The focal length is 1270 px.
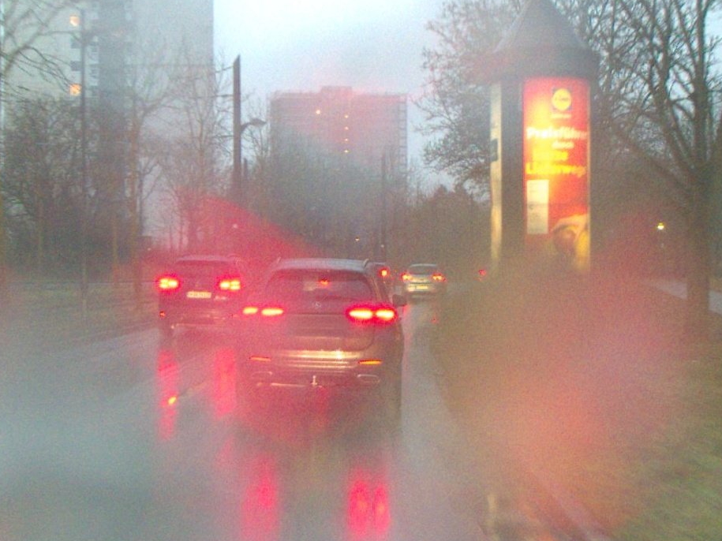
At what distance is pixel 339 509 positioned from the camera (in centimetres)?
1307

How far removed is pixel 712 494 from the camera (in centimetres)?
834

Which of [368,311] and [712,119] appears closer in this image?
[368,311]

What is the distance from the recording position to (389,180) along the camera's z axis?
13.3 metres

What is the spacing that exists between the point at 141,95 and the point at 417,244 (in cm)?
2061

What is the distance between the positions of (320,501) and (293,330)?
168 centimetres

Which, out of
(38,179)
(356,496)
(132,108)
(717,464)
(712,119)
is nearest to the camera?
(717,464)

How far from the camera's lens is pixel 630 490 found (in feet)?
27.8

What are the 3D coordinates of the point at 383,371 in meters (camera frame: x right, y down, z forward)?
(0.23, 0.99, 13.19)

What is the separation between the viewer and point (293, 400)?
518 inches

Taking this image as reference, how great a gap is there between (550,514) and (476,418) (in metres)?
5.03

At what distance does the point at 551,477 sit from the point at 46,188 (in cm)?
4590

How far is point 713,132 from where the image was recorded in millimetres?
24138

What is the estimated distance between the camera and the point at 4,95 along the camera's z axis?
72.3 ft

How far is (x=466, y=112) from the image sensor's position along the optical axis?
21478 millimetres

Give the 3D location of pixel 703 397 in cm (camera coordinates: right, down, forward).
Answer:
(351, 125, 1333)

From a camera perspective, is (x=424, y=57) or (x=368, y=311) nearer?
(x=368, y=311)

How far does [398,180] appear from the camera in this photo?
13232mm

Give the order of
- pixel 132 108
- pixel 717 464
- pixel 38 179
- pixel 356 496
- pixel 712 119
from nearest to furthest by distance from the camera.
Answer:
pixel 717 464, pixel 356 496, pixel 712 119, pixel 132 108, pixel 38 179

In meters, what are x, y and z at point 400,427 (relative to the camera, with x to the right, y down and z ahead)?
(0.40, 1.53, 13.04)

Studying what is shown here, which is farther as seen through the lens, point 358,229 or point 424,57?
point 424,57

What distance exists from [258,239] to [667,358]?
844cm

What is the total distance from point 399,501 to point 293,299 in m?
2.25
